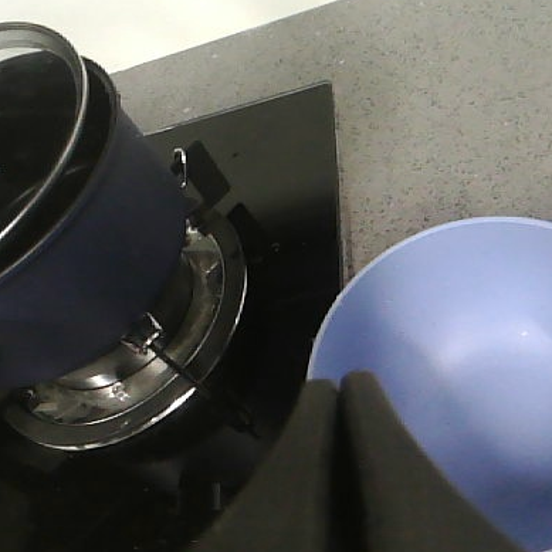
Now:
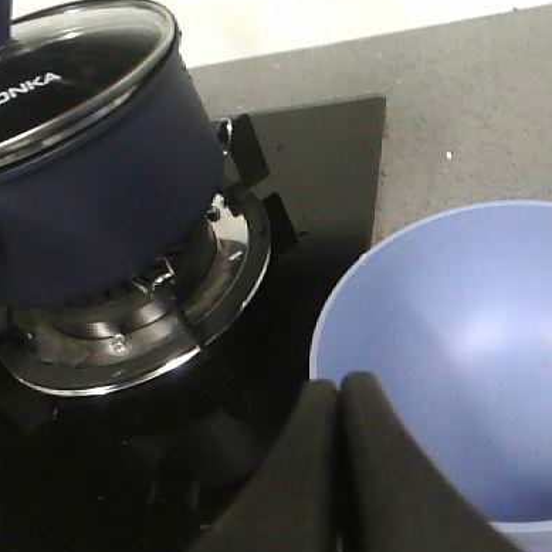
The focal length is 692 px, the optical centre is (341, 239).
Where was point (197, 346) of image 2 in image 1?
[195, 384]
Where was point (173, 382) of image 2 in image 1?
[180, 420]
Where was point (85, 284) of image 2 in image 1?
[78, 357]
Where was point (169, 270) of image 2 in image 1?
[155, 326]
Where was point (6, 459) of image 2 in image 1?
[38, 519]
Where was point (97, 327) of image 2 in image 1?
[95, 379]
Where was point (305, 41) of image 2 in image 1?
[239, 25]
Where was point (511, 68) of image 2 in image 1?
[450, 34]
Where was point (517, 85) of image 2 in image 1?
[458, 53]
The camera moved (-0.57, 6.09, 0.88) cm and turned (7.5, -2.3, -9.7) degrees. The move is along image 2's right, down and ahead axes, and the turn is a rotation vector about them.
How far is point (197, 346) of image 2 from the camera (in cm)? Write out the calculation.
Match in image 1: (195, 384)
Lens distortion: small
Corrected for the turn = (195, 384) rotated by (-7.5, 2.3, 9.7) degrees = (189, 454)
Shift in y = 454 − 346 = 108 px
Pixels from centre = 454 − 239 = 215 px
Depth = (focal length × move down − pixels from centre × move ahead) ÷ shift = (692 × 6.09 − 215 × 0.88) ÷ 108 = (4214.28 − 189.2) ÷ 108 = 4025.08 ÷ 108 = 37.3 cm
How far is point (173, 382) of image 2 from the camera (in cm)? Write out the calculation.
Match in image 1: (180, 420)
Lens distortion: small
Corrected for the turn = (180, 420) rotated by (-7.5, 2.3, 9.7) degrees = (166, 489)
Shift in y = 489 − 382 = 107 px
Pixels from centre = 489 − 239 = 250 px
Depth = (focal length × move down − pixels from centre × move ahead) ÷ shift = (692 × 6.09 − 250 × 0.88) ÷ 107 = (4214.28 − 220) ÷ 107 = 3994.28 ÷ 107 = 37.3 cm
